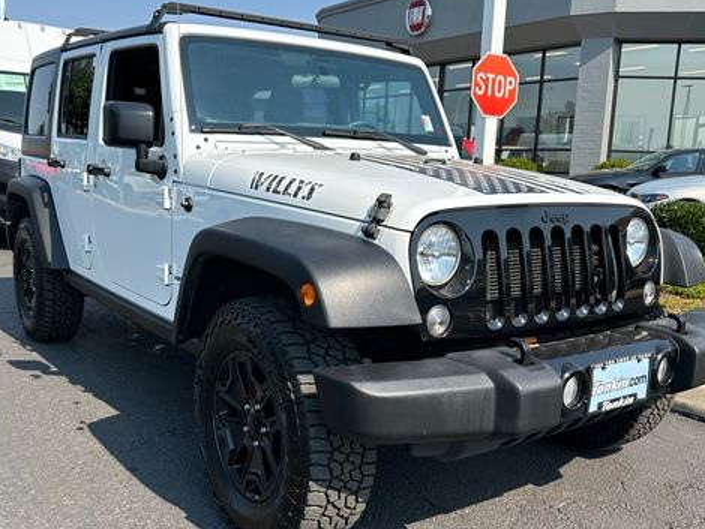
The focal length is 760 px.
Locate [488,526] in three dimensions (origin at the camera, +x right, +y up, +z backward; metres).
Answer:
(0.55, -1.07, -3.08)

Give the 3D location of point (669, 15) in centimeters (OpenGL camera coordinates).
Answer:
(720, 565, -1759)

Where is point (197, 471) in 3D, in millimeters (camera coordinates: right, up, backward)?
(-716, -954, -3486)

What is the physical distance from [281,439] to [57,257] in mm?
2895

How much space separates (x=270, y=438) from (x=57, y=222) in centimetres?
298

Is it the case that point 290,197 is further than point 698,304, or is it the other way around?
point 698,304

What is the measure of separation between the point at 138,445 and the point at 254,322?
142 cm

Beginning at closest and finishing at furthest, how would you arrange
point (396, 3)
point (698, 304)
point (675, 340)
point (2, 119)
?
point (675, 340) < point (698, 304) < point (2, 119) < point (396, 3)

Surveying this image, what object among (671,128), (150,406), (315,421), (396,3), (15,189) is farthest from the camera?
(396,3)

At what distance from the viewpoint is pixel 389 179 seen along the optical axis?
2.91 metres

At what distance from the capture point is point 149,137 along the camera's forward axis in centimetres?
347

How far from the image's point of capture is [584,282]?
2946 millimetres

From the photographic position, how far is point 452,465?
366 centimetres

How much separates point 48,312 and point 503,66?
530cm

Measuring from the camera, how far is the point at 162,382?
4716 millimetres

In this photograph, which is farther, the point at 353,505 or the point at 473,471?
the point at 473,471

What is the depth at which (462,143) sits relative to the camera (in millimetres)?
4854

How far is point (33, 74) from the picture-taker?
582 cm

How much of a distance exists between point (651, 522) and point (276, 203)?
2041 millimetres

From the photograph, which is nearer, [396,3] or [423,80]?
[423,80]

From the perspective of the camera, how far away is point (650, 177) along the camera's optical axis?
42.5ft

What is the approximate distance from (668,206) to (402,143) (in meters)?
5.68

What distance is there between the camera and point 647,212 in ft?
10.8
